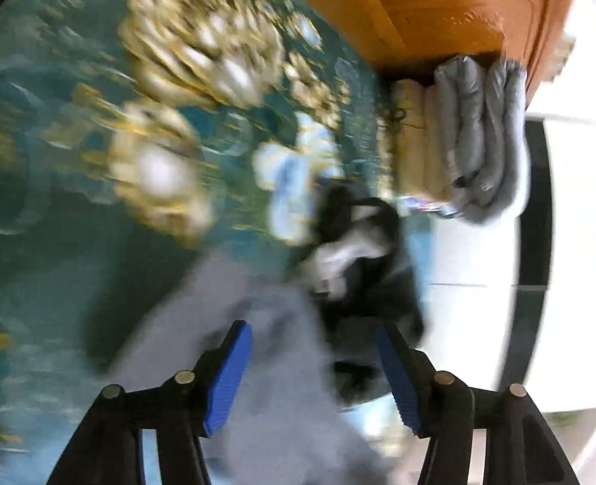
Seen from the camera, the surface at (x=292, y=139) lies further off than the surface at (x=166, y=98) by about 0.146 meters.
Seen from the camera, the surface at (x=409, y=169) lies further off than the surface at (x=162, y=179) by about 0.475 meters.
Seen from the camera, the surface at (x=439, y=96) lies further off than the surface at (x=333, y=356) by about 0.268 meters.
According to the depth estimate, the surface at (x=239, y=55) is 0.230 meters from the camera.
